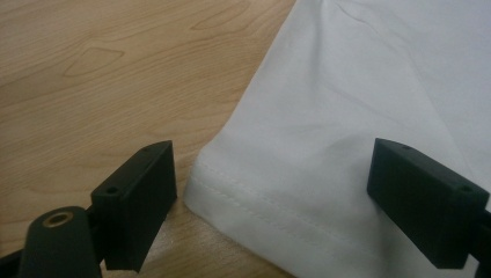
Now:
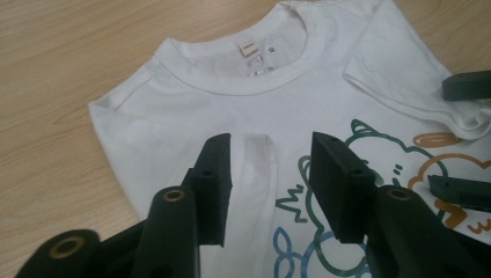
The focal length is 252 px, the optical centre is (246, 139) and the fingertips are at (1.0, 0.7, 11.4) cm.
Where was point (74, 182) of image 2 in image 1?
[224, 98]
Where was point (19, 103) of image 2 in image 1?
[149, 6]
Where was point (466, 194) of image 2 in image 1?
out of view
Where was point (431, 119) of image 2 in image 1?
out of view
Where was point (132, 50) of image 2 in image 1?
out of view
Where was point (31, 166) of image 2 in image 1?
[169, 76]
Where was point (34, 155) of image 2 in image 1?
[171, 64]
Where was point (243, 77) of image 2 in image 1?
out of view
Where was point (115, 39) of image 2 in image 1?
out of view
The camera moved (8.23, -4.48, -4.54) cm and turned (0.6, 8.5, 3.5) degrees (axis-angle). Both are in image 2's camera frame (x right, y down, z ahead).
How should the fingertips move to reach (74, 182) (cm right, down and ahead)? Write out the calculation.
Same point in image 1: (224, 98)
Lens distortion: small
Without the rotation = (224, 98) rotated by (-0.6, -8.5, -3.5) degrees = (183, 102)
Shift in x = 183 - 74 = 109 px
Pixels from centre = 183 - 246 = -63 px
Depth = (focal length * move right - pixels from centre * move ahead) / shift = (252 * 8.23 - (-63) * (-4.54)) / 109 = (2073.96 - 286.02) / 109 = 1787.94 / 109 = 16.4 cm
Right of the camera = (x - centre x) * depth / focal length = (74 - 246) * 16.4 / 252 = -11.2 cm
Down from the camera = (y - centre y) * depth / focal length = (182 - 139) * 16.4 / 252 = 2.8 cm
Offset = (right, down, depth) - fingertips = (-11.2, 2.8, 16.4) - (1.0, 0.7, 11.4) = (-12.2, 2.1, 5.0) cm
Between the fingers? no
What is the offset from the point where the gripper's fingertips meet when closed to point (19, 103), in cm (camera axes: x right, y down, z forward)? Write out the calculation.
Same point in image 1: (149, 6)
Lens distortion: small
Without the rotation = (149, 6) rotated by (-0.6, -8.5, -3.5) degrees = (95, 7)
Shift in y = 7 - 103 = -96 px
Pixels from centre = 7 - 139 = -132 px
Depth = (focal length * move down - pixels from centre * move ahead) / shift = (252 * (-4.48) - (-132) * (-4.54)) / (-96) = (-1128.96 - 599.28) / (-96) = -1728.24 / (-96) = 18.0 cm
Right of the camera ≈ -16.4 cm
Down from the camera ≈ -2.6 cm
Offset = (right, down, depth) - fingertips = (-16.4, -2.6, 18.0) - (1.0, 0.7, 11.4) = (-17.4, -3.3, 6.6) cm
Between the fingers? no
